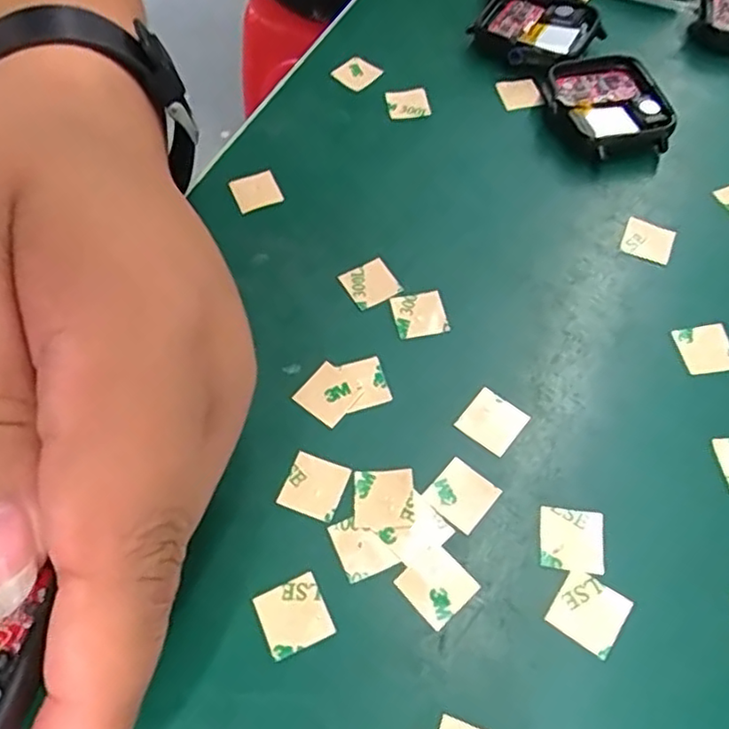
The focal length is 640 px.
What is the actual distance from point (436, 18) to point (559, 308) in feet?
0.50

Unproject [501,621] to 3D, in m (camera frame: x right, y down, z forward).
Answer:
(0.032, 0.060, 0.151)

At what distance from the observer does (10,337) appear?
4.31 inches

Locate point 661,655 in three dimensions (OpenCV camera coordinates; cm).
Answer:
(6.8, 6.6, 14.6)

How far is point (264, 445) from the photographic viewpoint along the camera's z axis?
173 mm

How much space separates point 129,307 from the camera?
0.11 meters

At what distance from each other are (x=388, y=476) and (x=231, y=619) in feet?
0.17

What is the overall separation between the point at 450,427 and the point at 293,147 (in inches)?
4.83

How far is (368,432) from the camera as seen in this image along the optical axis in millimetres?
177

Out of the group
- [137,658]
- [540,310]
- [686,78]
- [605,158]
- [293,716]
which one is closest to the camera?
[137,658]

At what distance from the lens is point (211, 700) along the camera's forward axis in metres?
0.14

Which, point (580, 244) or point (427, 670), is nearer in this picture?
point (427, 670)

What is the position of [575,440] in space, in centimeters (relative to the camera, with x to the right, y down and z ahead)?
(5.7, 2.1, 17.3)

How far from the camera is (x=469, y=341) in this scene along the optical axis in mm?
191

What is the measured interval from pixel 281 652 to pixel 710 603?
10.2 cm

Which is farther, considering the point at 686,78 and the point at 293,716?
the point at 686,78

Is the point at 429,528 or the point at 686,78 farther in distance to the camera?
the point at 686,78

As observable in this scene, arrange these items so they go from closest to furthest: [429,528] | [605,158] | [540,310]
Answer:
1. [429,528]
2. [540,310]
3. [605,158]

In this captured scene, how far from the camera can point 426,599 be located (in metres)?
0.15

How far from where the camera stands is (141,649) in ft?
0.34

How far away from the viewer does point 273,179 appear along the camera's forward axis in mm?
225

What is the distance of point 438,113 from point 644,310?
0.358ft

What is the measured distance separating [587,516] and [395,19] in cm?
22.0
